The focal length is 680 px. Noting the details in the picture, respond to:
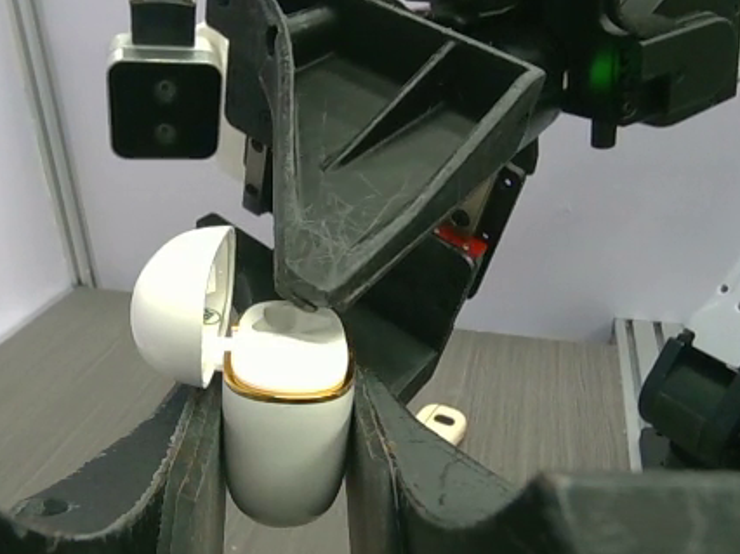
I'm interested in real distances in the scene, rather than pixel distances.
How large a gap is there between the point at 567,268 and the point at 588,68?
1.805 ft

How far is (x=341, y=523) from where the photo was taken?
53.2cm

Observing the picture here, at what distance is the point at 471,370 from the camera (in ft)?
2.381

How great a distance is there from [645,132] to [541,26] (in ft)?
1.643

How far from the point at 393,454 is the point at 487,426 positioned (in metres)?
0.569

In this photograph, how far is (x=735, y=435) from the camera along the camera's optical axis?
44.6cm

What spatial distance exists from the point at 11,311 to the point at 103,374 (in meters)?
0.223

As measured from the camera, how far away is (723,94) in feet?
0.951

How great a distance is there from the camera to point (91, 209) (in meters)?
0.922

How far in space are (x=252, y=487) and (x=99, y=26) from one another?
0.829m

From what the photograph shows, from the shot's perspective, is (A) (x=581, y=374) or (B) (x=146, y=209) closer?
(A) (x=581, y=374)

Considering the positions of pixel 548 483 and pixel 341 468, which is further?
pixel 341 468

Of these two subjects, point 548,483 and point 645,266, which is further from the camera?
point 645,266

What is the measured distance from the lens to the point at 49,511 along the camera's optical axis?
6.7 cm

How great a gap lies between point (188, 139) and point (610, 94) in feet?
0.533

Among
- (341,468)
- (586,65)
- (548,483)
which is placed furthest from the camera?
(586,65)

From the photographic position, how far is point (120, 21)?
0.800 m

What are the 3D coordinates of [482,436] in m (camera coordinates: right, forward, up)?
(0.100, 0.627, -0.145)

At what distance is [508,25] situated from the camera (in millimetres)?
261

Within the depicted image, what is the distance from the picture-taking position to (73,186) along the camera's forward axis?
91.0cm

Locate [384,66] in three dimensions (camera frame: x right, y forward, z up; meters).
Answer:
(0.003, 0.179, 0.054)

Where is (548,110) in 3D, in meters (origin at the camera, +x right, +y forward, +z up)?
(0.068, 0.273, 0.064)

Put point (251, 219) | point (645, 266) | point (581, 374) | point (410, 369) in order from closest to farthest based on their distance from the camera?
point (410, 369) → point (581, 374) → point (645, 266) → point (251, 219)
